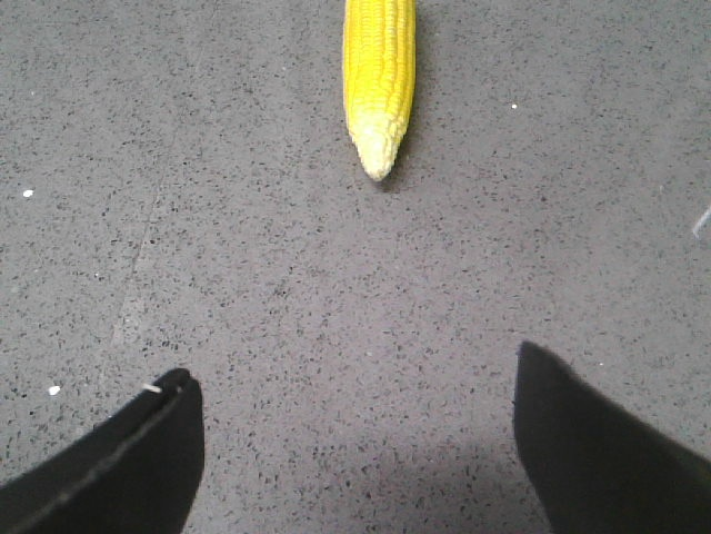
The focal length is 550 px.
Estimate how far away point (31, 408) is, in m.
0.267
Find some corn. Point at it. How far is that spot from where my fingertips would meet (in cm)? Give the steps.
Where the fingertips would meet: pixel (366, 404), depth ≈ 11.7 cm
Corn: pixel (379, 28), depth ≈ 35.2 cm
Forward = object depth - fingertip depth = 35.2 - 11.7 = 23.5 cm
Right of the fingertips ≈ 1.5 cm
Down from the fingertips ≈ -17.6 cm
Straight-line distance = √(forward² + right² + down²) = √(23.5² + 1.5² + (-17.6)²) = 29.4 cm
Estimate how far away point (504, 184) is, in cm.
34.1
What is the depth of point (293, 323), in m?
0.291
